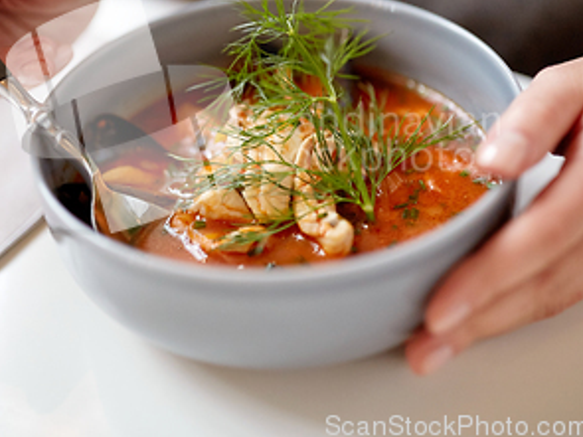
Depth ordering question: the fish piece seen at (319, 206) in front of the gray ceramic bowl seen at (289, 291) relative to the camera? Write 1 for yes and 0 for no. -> 0
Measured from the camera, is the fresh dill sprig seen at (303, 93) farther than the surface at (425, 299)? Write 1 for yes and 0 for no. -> 1
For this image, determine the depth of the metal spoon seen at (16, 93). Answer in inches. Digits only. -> 15.0
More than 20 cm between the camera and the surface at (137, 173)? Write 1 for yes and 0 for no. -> 1
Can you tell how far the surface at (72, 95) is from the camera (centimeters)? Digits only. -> 37.3
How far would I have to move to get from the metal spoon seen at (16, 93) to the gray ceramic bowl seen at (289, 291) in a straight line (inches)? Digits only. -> 6.6
